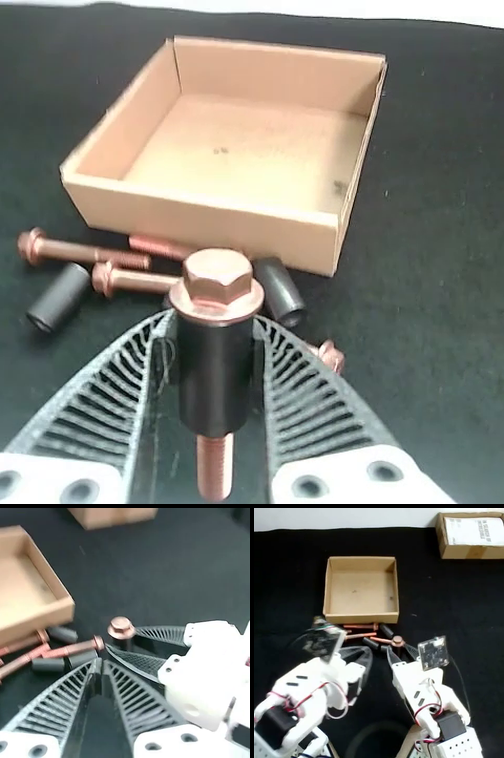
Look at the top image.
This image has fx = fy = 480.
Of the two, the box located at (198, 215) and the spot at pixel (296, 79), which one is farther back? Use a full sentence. Of the box located at (198, 215) and the spot at pixel (296, 79), the one farther from the camera is the spot at pixel (296, 79).
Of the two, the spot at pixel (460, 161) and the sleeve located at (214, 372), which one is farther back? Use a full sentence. Of the spot at pixel (460, 161) and the sleeve located at (214, 372), the one farther from the camera is the spot at pixel (460, 161).
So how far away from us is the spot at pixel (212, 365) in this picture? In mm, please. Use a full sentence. The spot at pixel (212, 365) has a depth from the camera of 113 millimeters.
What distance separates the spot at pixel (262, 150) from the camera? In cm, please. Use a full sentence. In this image, the depth of the spot at pixel (262, 150) is roughly 33.3 centimeters.
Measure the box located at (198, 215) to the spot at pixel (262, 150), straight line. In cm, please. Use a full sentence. As the crow flies, the box located at (198, 215) to the spot at pixel (262, 150) is 10.6 centimeters.
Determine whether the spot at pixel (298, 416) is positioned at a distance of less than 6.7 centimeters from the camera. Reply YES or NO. NO.
